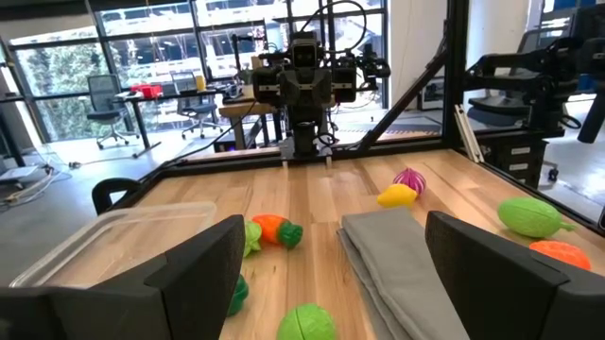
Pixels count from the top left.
how far do the fingers have to go forward to get to the ball seen at (307, 322)
Answer in meters.
=> around 0.102 m
For a straight-on approach to the ball seen at (307, 322), what lateral and vertical repositioning does the gripper need first in meters?
=> 0.009 m to the left, 0.150 m down
